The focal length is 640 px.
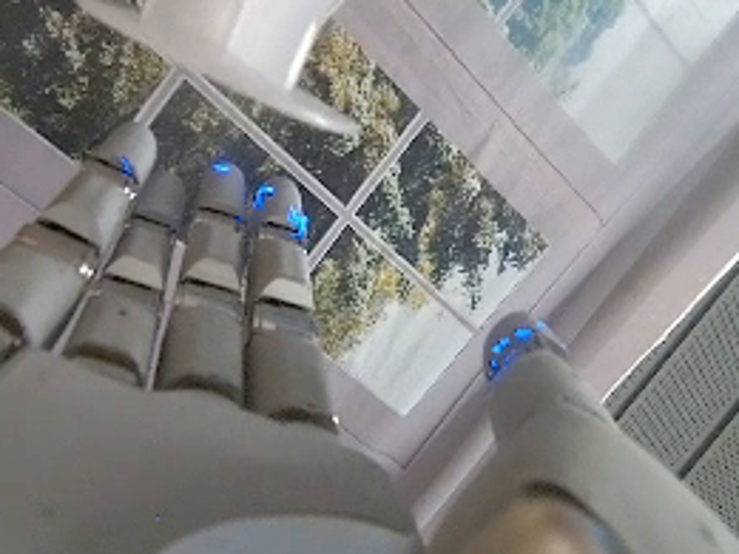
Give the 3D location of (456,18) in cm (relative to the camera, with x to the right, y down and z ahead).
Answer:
(7.6, -21.8, 57.8)

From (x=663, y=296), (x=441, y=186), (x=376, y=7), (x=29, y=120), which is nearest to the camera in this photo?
(x=29, y=120)

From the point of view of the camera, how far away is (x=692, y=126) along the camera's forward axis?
0.697 m

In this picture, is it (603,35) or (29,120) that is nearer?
(29,120)

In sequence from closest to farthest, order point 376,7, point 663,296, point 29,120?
1. point 29,120
2. point 376,7
3. point 663,296

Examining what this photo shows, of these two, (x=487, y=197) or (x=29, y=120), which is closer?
(x=29, y=120)

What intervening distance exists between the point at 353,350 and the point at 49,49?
14.78 inches

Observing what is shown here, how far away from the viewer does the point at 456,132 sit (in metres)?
0.613

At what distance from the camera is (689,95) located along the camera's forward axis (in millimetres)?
685

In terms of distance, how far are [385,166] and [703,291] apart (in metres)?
0.399

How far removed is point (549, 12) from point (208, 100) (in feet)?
1.077

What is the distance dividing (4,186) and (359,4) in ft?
1.084

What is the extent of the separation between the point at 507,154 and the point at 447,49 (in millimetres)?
116

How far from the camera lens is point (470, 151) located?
24.56 inches

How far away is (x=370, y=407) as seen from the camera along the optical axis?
0.677 metres

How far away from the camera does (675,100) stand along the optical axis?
0.681m

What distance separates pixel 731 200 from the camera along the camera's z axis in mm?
712

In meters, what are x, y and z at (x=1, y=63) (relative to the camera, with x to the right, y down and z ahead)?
(-0.286, -0.153, 0.461)

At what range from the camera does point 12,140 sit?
48.0cm

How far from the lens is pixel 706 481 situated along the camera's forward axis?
1303 mm

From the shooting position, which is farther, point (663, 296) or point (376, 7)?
point (663, 296)

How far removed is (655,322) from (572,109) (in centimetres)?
24.3

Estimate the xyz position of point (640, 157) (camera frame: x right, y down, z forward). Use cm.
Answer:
(27.9, -11.7, 68.9)
